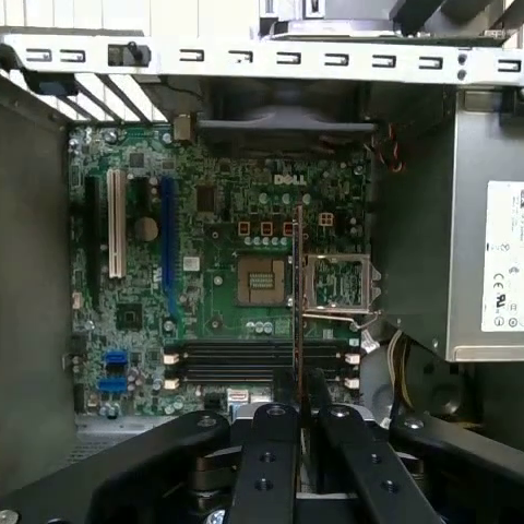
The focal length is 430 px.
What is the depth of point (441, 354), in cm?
23.3
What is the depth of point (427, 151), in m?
0.250
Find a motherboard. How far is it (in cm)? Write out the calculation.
Location: (182, 229)
Opposite edges: (71, 270), (372, 273)
Size in pixels = sqrt((372 - 71)^2 + (273 - 270)^2) = 301 px
True size: about 24.7 cm
Depth = focal length * true size / size in pixels = 430 * 24.7 / 301 = 35.3 cm
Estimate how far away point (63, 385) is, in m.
0.349
